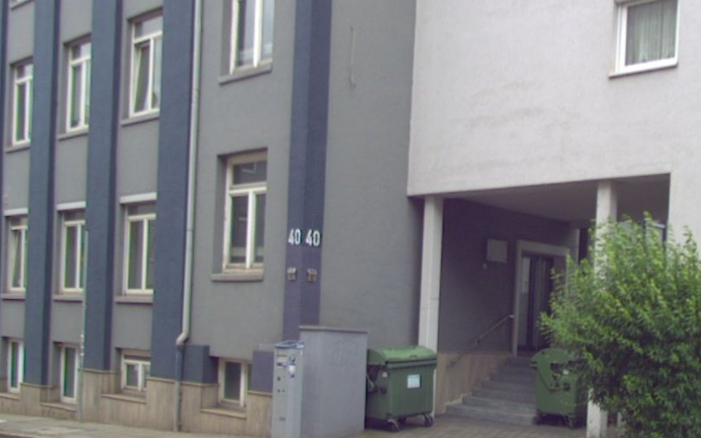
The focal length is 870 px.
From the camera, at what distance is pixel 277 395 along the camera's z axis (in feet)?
47.0

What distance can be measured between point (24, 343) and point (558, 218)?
13.5 meters

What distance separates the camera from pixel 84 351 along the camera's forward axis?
66.2 ft

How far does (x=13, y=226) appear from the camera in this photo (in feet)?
80.4

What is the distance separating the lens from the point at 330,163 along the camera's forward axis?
1591cm

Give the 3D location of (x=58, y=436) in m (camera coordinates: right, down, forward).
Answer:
(-5.81, 4.23, 17.60)

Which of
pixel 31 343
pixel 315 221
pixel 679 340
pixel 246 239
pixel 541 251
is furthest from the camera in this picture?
pixel 31 343

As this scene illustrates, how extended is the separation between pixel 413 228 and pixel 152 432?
6651 millimetres

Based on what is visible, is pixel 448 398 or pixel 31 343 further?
pixel 31 343

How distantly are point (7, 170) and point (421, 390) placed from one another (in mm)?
14413

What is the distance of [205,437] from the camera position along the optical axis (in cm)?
1636

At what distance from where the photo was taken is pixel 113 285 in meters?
19.9

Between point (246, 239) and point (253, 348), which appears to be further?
point (246, 239)

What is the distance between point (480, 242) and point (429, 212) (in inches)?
91.7

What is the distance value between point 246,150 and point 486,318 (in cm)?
624

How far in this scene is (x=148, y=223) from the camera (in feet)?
64.1

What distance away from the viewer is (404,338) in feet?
55.7

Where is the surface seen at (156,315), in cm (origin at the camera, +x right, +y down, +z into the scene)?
(-395, 196, 1831)

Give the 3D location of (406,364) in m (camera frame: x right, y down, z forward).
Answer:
(0.98, 2.47, 15.16)

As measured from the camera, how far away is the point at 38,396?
2172cm

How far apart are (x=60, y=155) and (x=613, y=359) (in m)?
15.8

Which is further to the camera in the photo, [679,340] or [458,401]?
[458,401]

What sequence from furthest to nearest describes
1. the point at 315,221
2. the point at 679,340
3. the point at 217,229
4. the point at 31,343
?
the point at 31,343 → the point at 217,229 → the point at 315,221 → the point at 679,340
